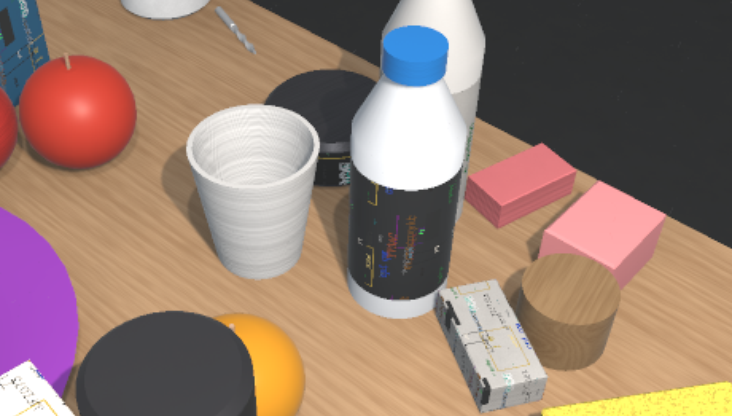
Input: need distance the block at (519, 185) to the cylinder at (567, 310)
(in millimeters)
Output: Best guess: 115 mm.
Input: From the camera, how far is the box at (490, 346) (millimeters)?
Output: Approximately 503 mm.
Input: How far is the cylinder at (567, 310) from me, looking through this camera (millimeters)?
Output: 501 mm or so.
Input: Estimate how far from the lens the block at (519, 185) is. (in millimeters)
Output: That's 596 mm.
